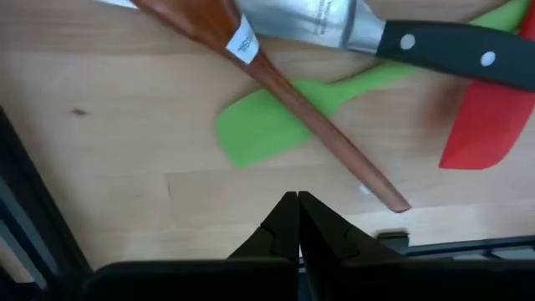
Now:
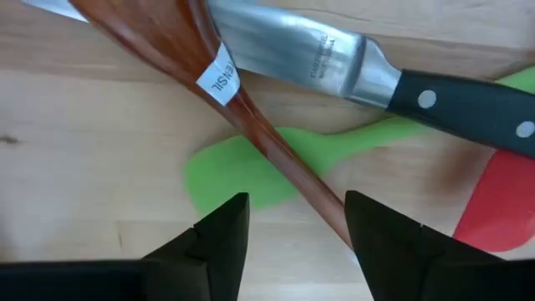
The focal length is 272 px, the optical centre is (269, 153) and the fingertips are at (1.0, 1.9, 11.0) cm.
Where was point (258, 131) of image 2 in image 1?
[277, 84]
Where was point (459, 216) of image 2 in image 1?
[445, 143]
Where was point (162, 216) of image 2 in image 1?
[200, 166]
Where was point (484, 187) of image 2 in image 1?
[463, 115]
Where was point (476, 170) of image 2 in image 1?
[457, 102]
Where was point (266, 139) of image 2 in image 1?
[284, 90]
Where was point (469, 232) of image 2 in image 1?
[453, 156]
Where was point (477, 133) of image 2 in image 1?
[450, 66]
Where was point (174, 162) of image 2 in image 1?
[207, 119]
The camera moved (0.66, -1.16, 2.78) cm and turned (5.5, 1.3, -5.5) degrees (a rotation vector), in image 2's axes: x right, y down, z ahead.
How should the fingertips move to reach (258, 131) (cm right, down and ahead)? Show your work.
Match in image 1: (277, 84)
Lens distortion: small
With the camera's turn undone = (277, 84) rotated by (-5.5, -1.3, 5.5) degrees = (276, 112)
Parallax in y = 112 - 131 = -19 px
Pixels from centre = 112 - 153 = -41 px
Depth = (focal length · move down - pixels from centre · move ahead) / parallax = (272 · (-1.16) - (-41) · 2.78) / (-19) = (-315.52 - (-113.98)) / (-19) = -201.54 / (-19) = 10.6 cm
Right of the camera = (x - centre x) · depth / focal length = (258 - 269) · 10.6 / 272 = -0.4 cm
Down from the camera = (y - centre y) · depth / focal length = (131 - 153) · 10.6 / 272 = -0.9 cm
From the fingertips = (right, down, depth) - fingertips = (-0.4, -0.9, 10.6) - (1.0, 1.9, 11.0) = (-1.4, -2.8, -0.4) cm
Would the fingertips close on that exact spot? no
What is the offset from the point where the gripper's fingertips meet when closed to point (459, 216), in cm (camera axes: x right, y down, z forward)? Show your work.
Match in image 1: (445, 143)
Lens distortion: small
With the camera's turn undone = (445, 143) rotated by (-5.5, -1.3, 5.5) degrees = (436, 186)
Parallax in y = 186 - 216 = -30 px
Pixels from centre = 186 - 153 = 33 px
Depth = (focal length · move down - pixels from centre · move ahead) / parallax = (272 · (-1.16) - 33 · 2.78) / (-30) = (-315.52 - 91.74) / (-30) = -407.26 / (-30) = 13.6 cm
Right of the camera = (x - centre x) · depth / focal length = (459 - 269) · 13.6 / 272 = 9.5 cm
Down from the camera = (y - centre y) · depth / focal length = (216 - 153) · 13.6 / 272 = 3.1 cm
From the fingertips = (right, down, depth) - fingertips = (9.5, 3.1, 13.6) - (1.0, 1.9, 11.0) = (8.5, 1.2, 2.6) cm
Would the fingertips close on that exact spot? no
